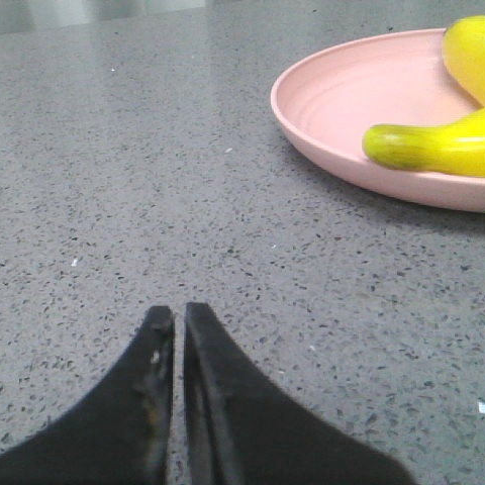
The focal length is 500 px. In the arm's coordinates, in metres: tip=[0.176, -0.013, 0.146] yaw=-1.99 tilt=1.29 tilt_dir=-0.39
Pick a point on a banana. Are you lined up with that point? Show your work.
Banana: at (462, 147)
Spot straight below the gripper: (183, 459)
Gap right in the image ≈ 0.108 m
Gap up in the image ≈ 0.093 m
Image right, in the arm's axes = (cos(yaw), sin(yaw)) = (cos(-1.99), sin(-1.99)) = (-0.407, -0.913)
Image up, in the arm's axes = (-sin(yaw), cos(yaw)) = (0.913, -0.407)
Move = gap right × image right + gap up × image up = 0.108 × (-0.407, -0.913) + 0.093 × (0.913, -0.407) = (0.041, -0.136) m
Goal = tip + move = (0.176, -0.013) + (0.041, -0.136) = (0.217, -0.149) m
Length of the move = √(0.041² + (-0.136)²) = 0.142 m
Lined up (within 0.02 m)? 0.142 ≥ 0.02, so no
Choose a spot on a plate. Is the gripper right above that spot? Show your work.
Plate: at (390, 78)
Spot straight below the gripper: (183, 459)
Gap right in the image ≈ 0.142 m
Gap up in the image ≈ 0.253 m
Image right, in the arm's axes = (cos(yaw), sin(yaw)) = (cos(-1.99), sin(-1.99)) = (-0.407, -0.913)
Image up, in the arm's axes = (-sin(yaw), cos(yaw)) = (0.913, -0.407)
Move = gap right × image right + gap up × image up = 0.142 × (-0.407, -0.913) + 0.253 × (0.913, -0.407) = (0.173, -0.233) m
Goal = tip + move = (0.176, -0.013) + (0.173, -0.233) = (0.349, -0.246) m
Length of the move = √(0.173² + (-0.233)²) = 0.290 m
Lined up (within 0.02 m)? 0.290 ≥ 0.02, so no
